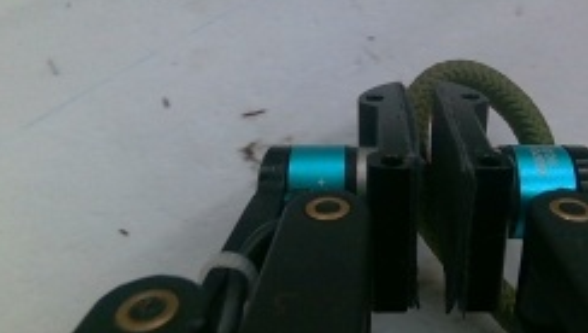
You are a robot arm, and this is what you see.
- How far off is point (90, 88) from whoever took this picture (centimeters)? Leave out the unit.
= 14.1
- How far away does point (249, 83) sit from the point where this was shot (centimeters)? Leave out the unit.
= 13.8
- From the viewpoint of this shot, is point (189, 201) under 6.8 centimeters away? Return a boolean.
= false
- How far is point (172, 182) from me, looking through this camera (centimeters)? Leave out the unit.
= 12.9
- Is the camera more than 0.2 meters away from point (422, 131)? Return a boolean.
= false
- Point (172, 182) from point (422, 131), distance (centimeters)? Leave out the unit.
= 6.2
